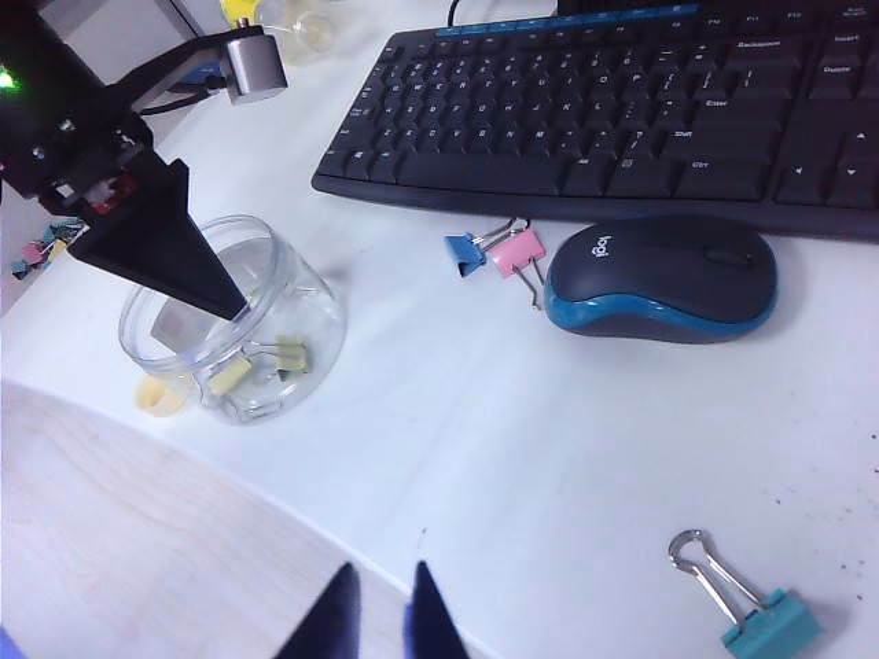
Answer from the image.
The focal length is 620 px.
Spin the picture half a turn in its own plane. Which side of the mouse is the pink clip at 495,253 on then, right or left? Right
Is it correct to say that the pink clip at 495,253 sits farther from the camera than the teal clip at 776,629? Yes
If a finger tracing straight across the picture must touch the teal clip at 776,629 before the pink clip at 495,253, does it start from the left or right? Right
If this photo were cropped to just its left half, would most of the mouse survive the crop? No
With fake shallow focus locked on the nearest part of the scene, which of the teal clip at 776,629 or the pink clip at 495,253 would look crisper? The teal clip
